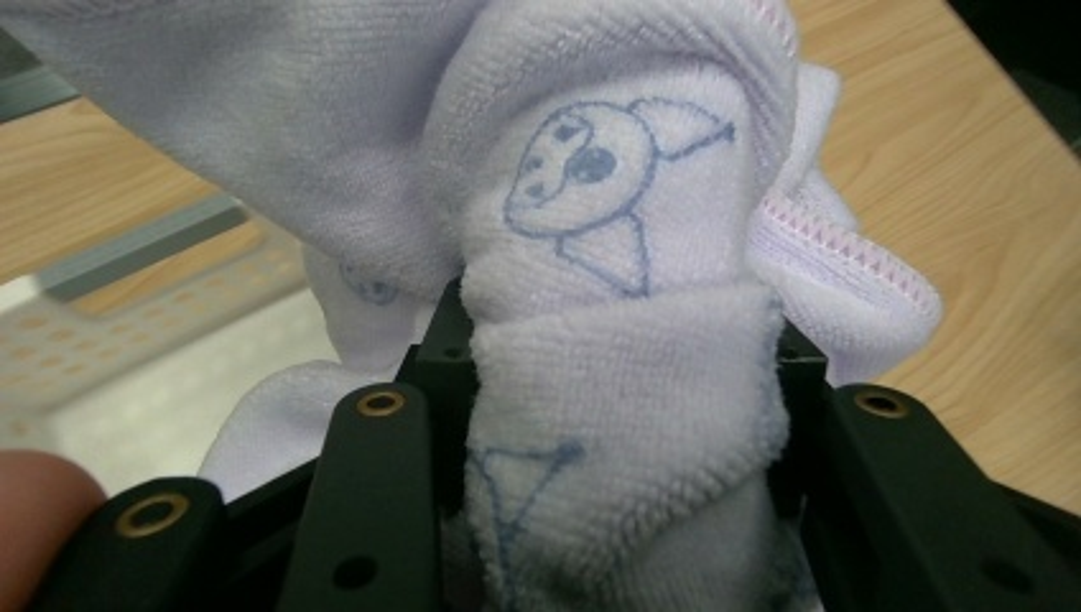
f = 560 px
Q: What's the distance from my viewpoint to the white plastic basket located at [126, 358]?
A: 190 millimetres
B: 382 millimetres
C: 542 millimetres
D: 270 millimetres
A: D
